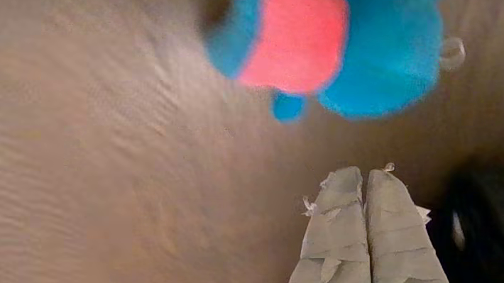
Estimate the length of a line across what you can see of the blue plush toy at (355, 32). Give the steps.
True size ≈ 16.9 cm
Edge pixels: (211, 32), (441, 32)
Size in pixels = 441 - 211 = 230 px
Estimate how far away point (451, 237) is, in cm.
57.2
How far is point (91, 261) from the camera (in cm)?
47.7
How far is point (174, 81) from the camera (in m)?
0.36
